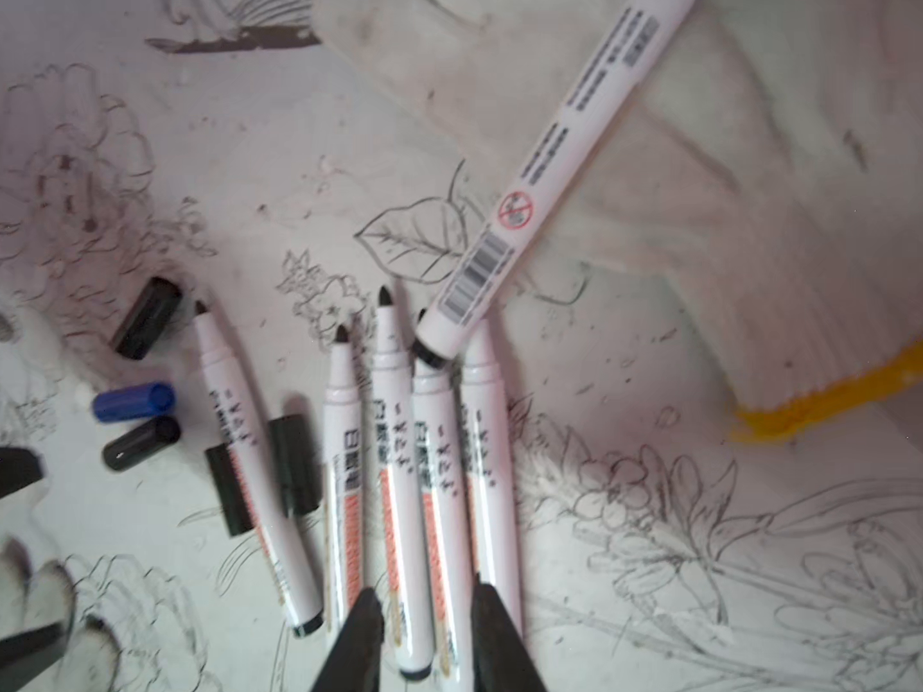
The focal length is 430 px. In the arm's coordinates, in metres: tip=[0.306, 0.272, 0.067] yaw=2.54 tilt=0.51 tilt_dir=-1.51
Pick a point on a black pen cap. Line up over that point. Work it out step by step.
Black pen cap: at (218, 459)
Where the gripper would land: (473, 527)
Gap right in the picture ≈ -0.102 m
Gap up in the picture ≈ 0.011 m
Picture right, in the arm's axes = (cos(yaw), sin(yaw)) = (cos(2.54), sin(2.54)) = (-0.824, 0.566)
Picture up, in the arm's axes = (-sin(yaw), cos(yaw)) = (-0.566, -0.824)
Move = gap right × picture right + gap up × picture up = -0.102 × (-0.824, 0.566) + 0.011 × (-0.566, -0.824) = (0.078, -0.067) m
Target = tip + move = (0.306, 0.272) + (0.078, -0.067) = (0.384, 0.205) m
Length of the move = √(0.078² + (-0.067)²) = 0.103 m
Lined up before the move (within 0.02 m)? 0.103 ≥ 0.02, so no
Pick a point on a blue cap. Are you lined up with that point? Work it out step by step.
Blue cap: at (146, 400)
Where the gripper would land: (473, 527)
Gap right in the picture ≈ -0.137 m
Gap up in the picture ≈ 0.031 m
Picture right, in the arm's axes = (cos(yaw), sin(yaw)) = (cos(2.54), sin(2.54)) = (-0.824, 0.566)
Picture up, in the arm's axes = (-sin(yaw), cos(yaw)) = (-0.566, -0.824)
Move = gap right × picture right + gap up × picture up = -0.137 × (-0.824, 0.566) + 0.031 × (-0.566, -0.824) = (0.095, -0.103) m
Target = tip + move = (0.306, 0.272) + (0.095, -0.103) = (0.401, 0.169) m
Length of the move = √(0.095² + (-0.103)²) = 0.140 m
Lined up (within 0.02 m)? 0.140 ≥ 0.02, so no
